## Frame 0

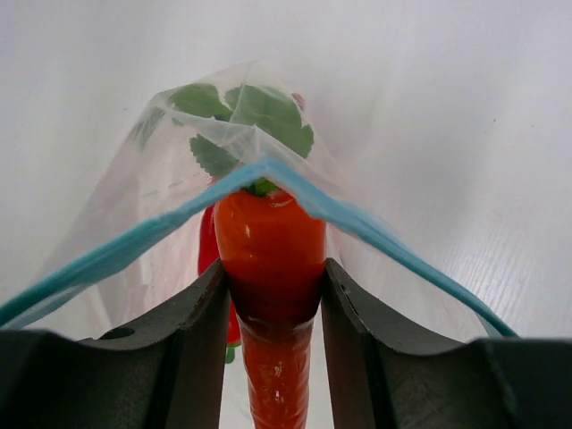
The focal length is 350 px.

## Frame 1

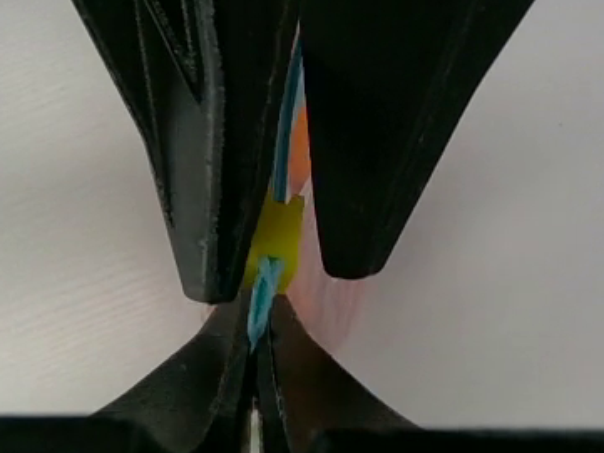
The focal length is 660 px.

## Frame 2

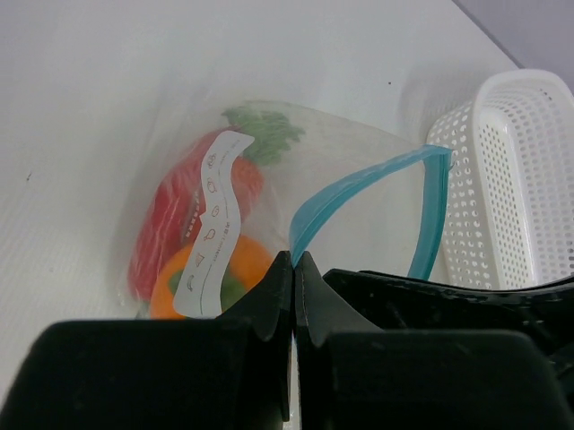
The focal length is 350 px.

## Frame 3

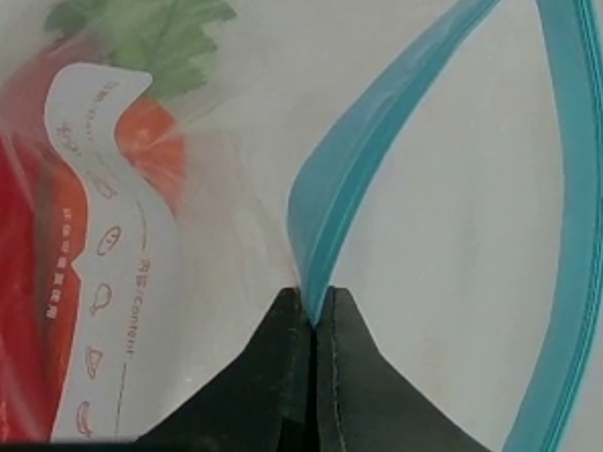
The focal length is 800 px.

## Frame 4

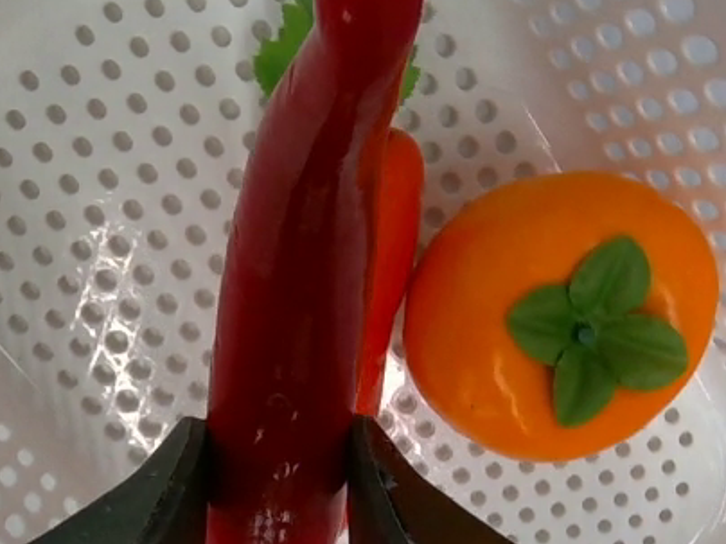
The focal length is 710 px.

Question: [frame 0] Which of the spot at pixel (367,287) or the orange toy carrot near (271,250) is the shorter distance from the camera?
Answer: the orange toy carrot near (271,250)

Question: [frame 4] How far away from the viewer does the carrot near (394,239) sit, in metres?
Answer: 0.19 m

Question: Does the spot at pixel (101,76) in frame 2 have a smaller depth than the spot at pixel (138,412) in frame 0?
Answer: no

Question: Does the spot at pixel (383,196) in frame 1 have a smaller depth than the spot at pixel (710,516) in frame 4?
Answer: yes

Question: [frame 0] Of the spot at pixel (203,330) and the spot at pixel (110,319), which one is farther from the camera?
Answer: the spot at pixel (110,319)

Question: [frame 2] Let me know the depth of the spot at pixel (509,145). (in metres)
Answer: 0.52 m

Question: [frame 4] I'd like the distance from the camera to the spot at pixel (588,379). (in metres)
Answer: 0.19 m

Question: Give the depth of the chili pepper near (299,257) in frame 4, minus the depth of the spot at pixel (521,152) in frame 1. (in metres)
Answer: -0.25 m

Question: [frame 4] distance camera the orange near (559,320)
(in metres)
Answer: 0.18 m

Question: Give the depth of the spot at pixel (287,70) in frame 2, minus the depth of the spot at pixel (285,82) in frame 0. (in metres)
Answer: 0.09 m

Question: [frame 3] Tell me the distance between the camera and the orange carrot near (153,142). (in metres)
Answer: 0.29 m

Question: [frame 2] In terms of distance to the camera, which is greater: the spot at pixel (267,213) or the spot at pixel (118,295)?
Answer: the spot at pixel (267,213)

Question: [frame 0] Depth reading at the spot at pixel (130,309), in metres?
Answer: 0.30 m

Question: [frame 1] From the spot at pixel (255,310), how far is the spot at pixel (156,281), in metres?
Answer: 0.20 m

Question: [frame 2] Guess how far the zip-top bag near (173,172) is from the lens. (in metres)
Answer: 0.28 m

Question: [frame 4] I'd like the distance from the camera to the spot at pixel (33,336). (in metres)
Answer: 0.22 m

